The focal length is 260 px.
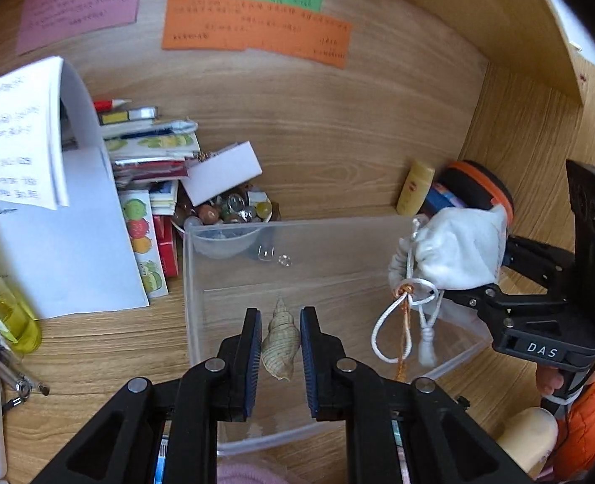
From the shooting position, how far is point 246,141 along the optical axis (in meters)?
0.279

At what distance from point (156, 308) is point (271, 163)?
213 millimetres

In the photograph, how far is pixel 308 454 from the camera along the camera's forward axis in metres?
0.138

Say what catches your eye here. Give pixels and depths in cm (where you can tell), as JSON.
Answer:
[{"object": "clear bin", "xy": [366, 248]}, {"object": "worktop", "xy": [324, 147], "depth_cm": 32.6}, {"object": "shell", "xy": [280, 344], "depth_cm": 10.8}, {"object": "white pouch", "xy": [454, 248], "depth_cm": 12.9}]

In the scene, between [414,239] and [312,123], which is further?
[312,123]

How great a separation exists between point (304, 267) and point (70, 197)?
0.743ft

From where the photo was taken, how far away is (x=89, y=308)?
177 millimetres

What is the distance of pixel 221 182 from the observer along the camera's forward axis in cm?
22.2

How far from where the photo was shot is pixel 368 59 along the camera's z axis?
0.260 metres

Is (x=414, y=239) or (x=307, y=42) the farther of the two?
(x=307, y=42)

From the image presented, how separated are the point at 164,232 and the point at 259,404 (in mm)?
162

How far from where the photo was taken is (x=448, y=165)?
0.442m

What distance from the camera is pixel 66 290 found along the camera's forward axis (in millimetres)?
155

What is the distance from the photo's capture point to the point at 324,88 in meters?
0.272

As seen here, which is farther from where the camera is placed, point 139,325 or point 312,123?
point 312,123

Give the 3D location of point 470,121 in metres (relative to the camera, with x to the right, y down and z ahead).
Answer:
(0.347, -0.241, 0.386)

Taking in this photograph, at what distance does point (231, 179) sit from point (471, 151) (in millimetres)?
464

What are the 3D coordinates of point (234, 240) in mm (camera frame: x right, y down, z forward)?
(-54, -1, 218)
